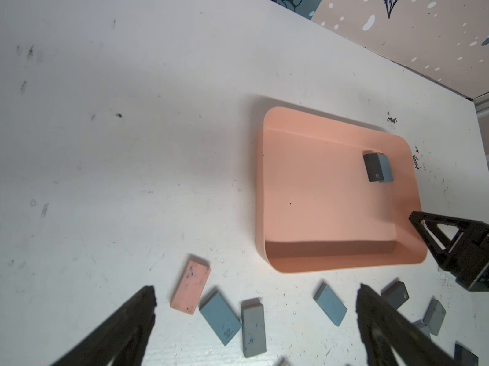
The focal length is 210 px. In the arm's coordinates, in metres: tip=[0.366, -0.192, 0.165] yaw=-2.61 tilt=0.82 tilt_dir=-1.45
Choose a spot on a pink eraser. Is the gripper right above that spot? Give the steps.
Pink eraser: pixel (186, 296)
Where the gripper would land: (202, 263)
Offset right in the picture ≈ -0.014 m
Offset up in the picture ≈ -0.029 m
Picture right, in the arm's axes = (cos(yaw), sin(yaw)) = (cos(-2.61), sin(-2.61)) = (-0.862, -0.507)
Picture up, in the arm's axes = (-sin(yaw), cos(yaw)) = (0.507, -0.862)
Move = offset right × picture right + offset up × picture up = -0.014 × (-0.862, -0.507) + (-0.029) × (0.507, -0.862) = (-0.003, 0.032) m
New position = tip + move = (0.366, -0.192) + (-0.003, 0.032) = (0.363, -0.160) m
Distance to move = √((-0.003)² + 0.032²) = 0.032 m
Lined up (within 0.02 m)? 0.032 ≥ 0.02, so no
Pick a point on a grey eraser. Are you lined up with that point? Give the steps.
Grey eraser: pixel (435, 314)
Where the gripper would land: (202, 263)
Offset right in the picture ≈ 0.375 m
Offset up in the picture ≈ -0.091 m
Picture right, in the arm's axes = (cos(yaw), sin(yaw)) = (cos(-2.61), sin(-2.61)) = (-0.862, -0.507)
Picture up, in the arm's axes = (-sin(yaw), cos(yaw)) = (0.507, -0.862)
Move = offset right × picture right + offset up × picture up = 0.375 × (-0.862, -0.507) + (-0.091) × (0.507, -0.862) = (-0.369, -0.112) m
New position = tip + move = (0.366, -0.192) + (-0.369, -0.112) = (-0.003, -0.304) m
Distance to move = √((-0.369)² + (-0.112)²) = 0.386 m
Lined up (within 0.02 m)? 0.386 ≥ 0.02, so no
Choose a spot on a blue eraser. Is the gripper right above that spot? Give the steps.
Blue eraser: pixel (327, 300)
Where the gripper would land: (202, 263)
Offset right in the picture ≈ 0.161 m
Offset up in the picture ≈ -0.050 m
Picture right, in the arm's axes = (cos(yaw), sin(yaw)) = (cos(-2.61), sin(-2.61)) = (-0.862, -0.507)
Picture up, in the arm's axes = (-sin(yaw), cos(yaw)) = (0.507, -0.862)
Move = offset right × picture right + offset up × picture up = 0.161 × (-0.862, -0.507) + (-0.050) × (0.507, -0.862) = (-0.164, -0.039) m
New position = tip + move = (0.366, -0.192) + (-0.164, -0.039) = (0.202, -0.231) m
Distance to move = √((-0.164)² + (-0.039)²) = 0.169 m
Lined up (within 0.02 m)? 0.169 ≥ 0.02, so no
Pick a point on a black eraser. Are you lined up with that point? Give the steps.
Black eraser: pixel (370, 158)
Where the gripper would land: (202, 263)
Offset right in the picture ≈ 0.266 m
Offset up in the picture ≈ 0.144 m
Picture right, in the arm's axes = (cos(yaw), sin(yaw)) = (cos(-2.61), sin(-2.61)) = (-0.862, -0.507)
Picture up, in the arm's axes = (-sin(yaw), cos(yaw)) = (0.507, -0.862)
Move = offset right × picture right + offset up × picture up = 0.266 × (-0.862, -0.507) + 0.144 × (0.507, -0.862) = (-0.156, -0.259) m
New position = tip + move = (0.366, -0.192) + (-0.156, -0.259) = (0.210, -0.451) m
Distance to move = √((-0.156)² + (-0.259)²) = 0.302 m
Lined up (within 0.02 m)? 0.302 ≥ 0.02, so no
